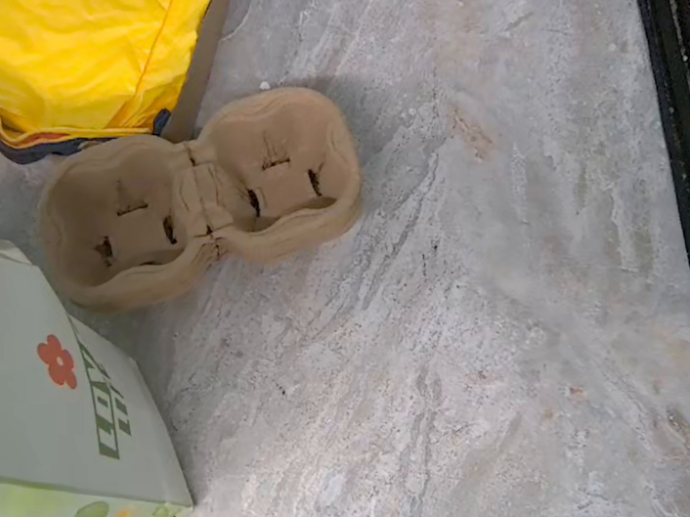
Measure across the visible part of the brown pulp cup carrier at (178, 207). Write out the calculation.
Actual size ≈ 22.0 cm
Endpoints: (44, 249), (356, 152)
Apparent size = √((356 - 44)² + (249 - 152)²) = 327 px
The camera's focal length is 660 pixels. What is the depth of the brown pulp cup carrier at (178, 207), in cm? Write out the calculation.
Distance = focal length × actual size / apparent size = 660 × 22.0 / 327 = 44.4 cm
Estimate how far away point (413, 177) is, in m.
0.522
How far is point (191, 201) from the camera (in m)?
0.449
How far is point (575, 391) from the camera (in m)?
0.468
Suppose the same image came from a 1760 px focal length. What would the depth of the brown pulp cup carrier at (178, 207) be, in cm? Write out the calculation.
Distance = focal length × actual size / apparent size = 1760 × 22.0 / 327 = 118.4 cm
